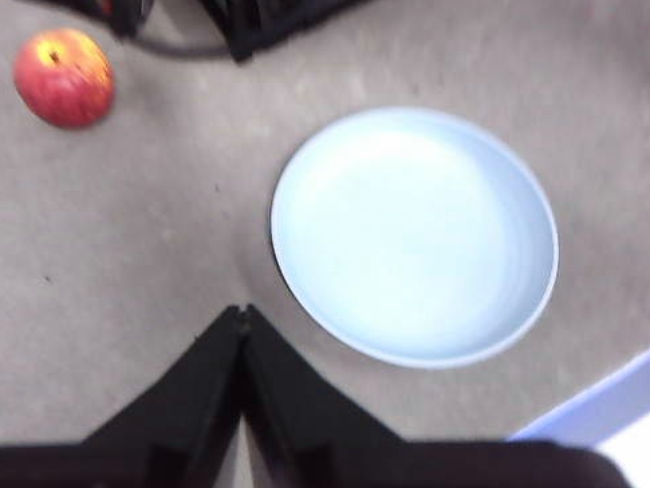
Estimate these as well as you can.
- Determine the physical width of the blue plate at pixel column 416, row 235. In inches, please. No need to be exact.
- It's about 8 in across.
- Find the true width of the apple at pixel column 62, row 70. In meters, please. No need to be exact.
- About 0.07 m across.
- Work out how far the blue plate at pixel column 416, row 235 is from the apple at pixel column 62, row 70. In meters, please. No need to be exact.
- That's roughly 0.30 m.
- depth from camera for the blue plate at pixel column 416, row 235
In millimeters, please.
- Around 448 mm.
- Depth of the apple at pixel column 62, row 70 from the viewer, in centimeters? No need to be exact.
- 47 cm or so.
